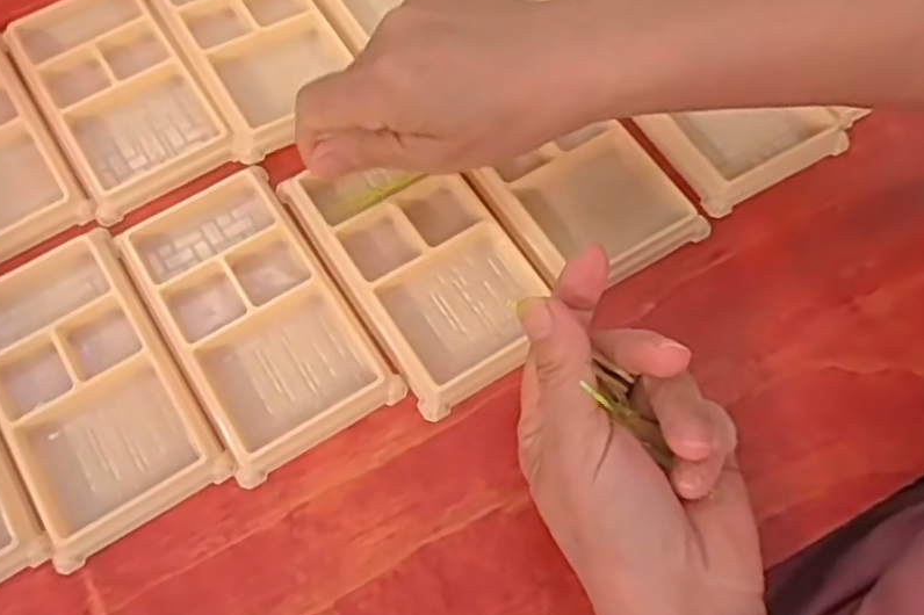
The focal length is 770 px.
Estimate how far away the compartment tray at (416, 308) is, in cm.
35.4
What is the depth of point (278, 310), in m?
0.341
